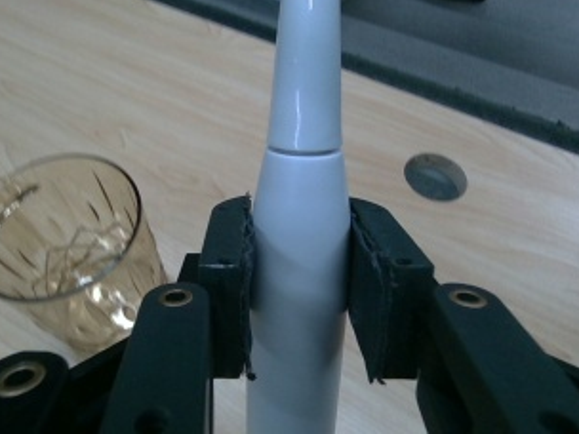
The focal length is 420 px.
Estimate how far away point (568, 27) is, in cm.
149.2
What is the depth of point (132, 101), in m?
0.374
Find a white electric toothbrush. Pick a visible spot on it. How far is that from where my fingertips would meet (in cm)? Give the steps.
Where the fingertips would meet: at (293, 229), depth ≈ 11.2 cm
White electric toothbrush: at (301, 210), depth ≈ 8.5 cm
Forward = object depth - fingertip depth = 8.5 - 11.2 = -2.7 cm
Right of the fingertips ≈ 0.0 cm
Down from the fingertips ≈ -0.5 cm
Distance = √(forward² + right² + down²) = √((-2.7)² + 0.0² + (-0.5)²) = 2.7 cm
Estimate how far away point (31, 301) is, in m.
0.160
